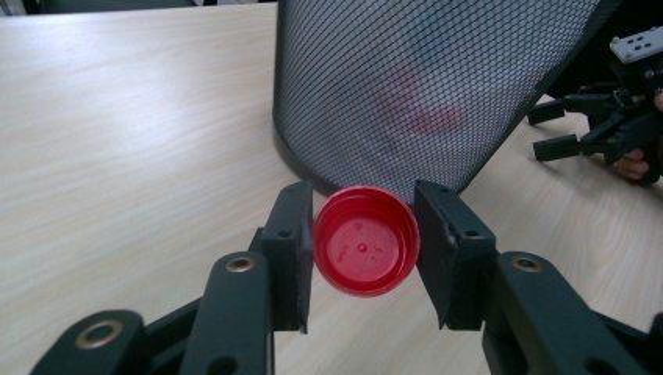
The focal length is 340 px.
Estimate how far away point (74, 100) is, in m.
0.266
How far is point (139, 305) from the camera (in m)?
0.173
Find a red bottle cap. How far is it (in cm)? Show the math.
Location: (365, 239)
Edge pixels: (366, 186), (366, 296)
Size in the image = 296 - 186 = 110 px
Real size ≈ 2.9 cm
Depth = focal length * real size / size in the image = 340 * 2.9 / 110 = 9.0 cm
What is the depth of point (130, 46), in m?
0.343
